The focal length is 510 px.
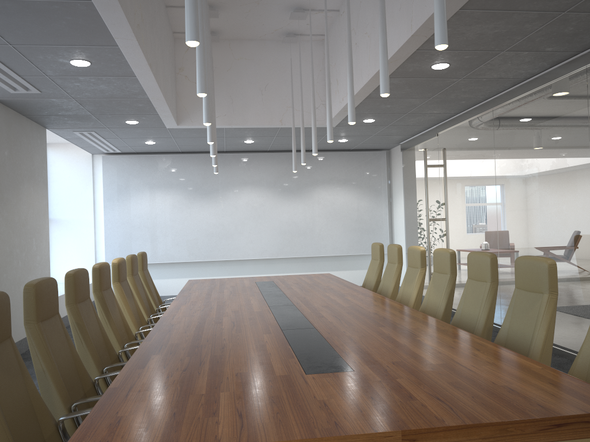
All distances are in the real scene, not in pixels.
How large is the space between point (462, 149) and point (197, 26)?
6.91 m

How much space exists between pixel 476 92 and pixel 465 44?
7.14ft

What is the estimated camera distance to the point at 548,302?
3.59 metres

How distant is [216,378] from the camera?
270cm

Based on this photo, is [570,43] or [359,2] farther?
[359,2]

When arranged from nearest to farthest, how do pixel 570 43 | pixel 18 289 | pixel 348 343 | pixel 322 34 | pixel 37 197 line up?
pixel 348 343 → pixel 570 43 → pixel 18 289 → pixel 37 197 → pixel 322 34

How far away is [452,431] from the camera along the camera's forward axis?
197 cm

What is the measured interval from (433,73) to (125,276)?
4.38 metres

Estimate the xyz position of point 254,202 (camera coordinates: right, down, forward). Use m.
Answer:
(-0.93, -0.42, 11.92)

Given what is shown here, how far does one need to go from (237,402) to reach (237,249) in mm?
9583

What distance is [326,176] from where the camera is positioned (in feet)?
39.9

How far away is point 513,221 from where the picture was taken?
283 inches

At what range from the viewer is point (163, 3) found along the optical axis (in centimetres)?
716

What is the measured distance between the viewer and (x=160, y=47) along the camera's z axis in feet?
21.8

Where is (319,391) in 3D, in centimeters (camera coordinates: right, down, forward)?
(12, 81, 244)

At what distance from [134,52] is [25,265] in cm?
415

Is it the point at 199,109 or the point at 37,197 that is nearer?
the point at 37,197

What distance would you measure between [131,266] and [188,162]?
5.77 m

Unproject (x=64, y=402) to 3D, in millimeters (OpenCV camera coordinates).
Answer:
(-1383, 1090, 3063)

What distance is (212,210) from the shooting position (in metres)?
11.8

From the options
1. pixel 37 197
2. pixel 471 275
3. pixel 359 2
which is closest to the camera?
pixel 471 275

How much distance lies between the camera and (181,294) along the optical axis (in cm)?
629

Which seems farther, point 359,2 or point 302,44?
point 302,44
